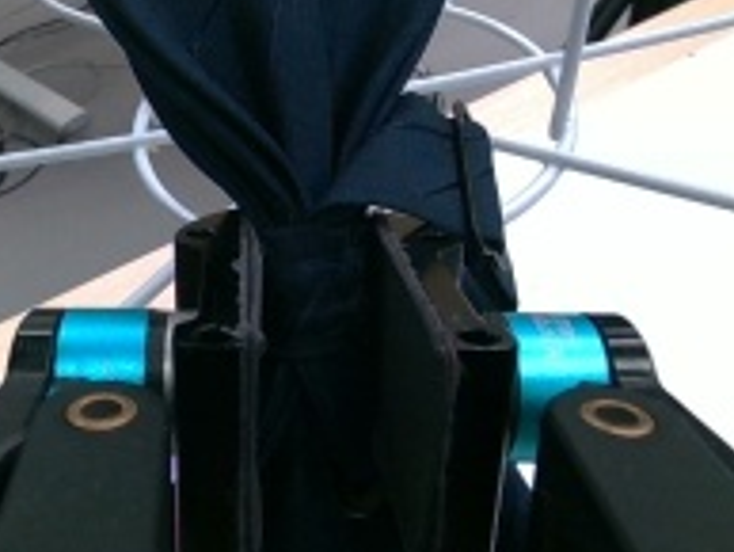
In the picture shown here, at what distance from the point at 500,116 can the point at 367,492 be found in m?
0.486

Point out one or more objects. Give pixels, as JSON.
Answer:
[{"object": "dark blue bow tie", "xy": [264, 17]}]

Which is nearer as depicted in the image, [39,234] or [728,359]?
[728,359]

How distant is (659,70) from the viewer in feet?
1.890

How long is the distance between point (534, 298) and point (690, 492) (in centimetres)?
36.8

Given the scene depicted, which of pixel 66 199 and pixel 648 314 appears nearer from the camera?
pixel 648 314

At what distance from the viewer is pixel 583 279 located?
0.439 metres

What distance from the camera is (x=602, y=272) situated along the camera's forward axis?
0.444m

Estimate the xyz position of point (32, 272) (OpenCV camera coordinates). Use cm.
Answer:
(-57.5, -0.6, 135.2)

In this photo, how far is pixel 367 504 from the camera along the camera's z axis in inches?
3.48

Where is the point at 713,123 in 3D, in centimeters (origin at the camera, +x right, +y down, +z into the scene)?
(20.5, -9.2, 53.2)

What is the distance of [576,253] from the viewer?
0.452m

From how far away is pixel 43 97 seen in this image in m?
1.574

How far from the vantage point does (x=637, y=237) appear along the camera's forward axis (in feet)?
1.510

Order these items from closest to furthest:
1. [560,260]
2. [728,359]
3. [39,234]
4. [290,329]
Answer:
[290,329]
[728,359]
[560,260]
[39,234]

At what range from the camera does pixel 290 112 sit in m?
0.081

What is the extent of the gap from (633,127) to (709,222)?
0.290ft

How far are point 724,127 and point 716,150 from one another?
25 millimetres
